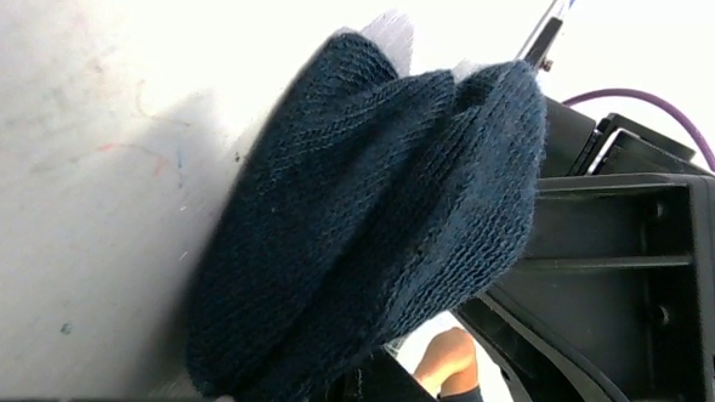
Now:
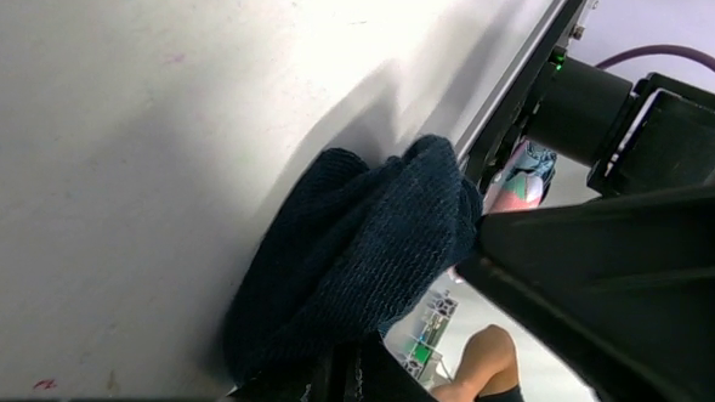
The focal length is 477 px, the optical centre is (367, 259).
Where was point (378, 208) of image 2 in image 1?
moved
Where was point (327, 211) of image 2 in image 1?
moved
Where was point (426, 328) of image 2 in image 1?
hidden
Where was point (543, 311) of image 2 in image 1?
moved
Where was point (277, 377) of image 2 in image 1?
on the gripper
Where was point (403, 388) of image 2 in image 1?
on the gripper
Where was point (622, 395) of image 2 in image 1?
moved
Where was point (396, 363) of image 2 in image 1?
on the gripper
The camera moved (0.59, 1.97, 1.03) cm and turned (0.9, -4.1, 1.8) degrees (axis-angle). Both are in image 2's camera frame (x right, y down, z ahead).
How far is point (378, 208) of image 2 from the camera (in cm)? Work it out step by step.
Match in image 1: it moved, so can't triangulate
Depth by eye ≈ 10.9 cm
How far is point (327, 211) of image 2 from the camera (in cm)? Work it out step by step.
Match in image 1: it moved, so can't triangulate
Depth by eye ≈ 11.1 cm
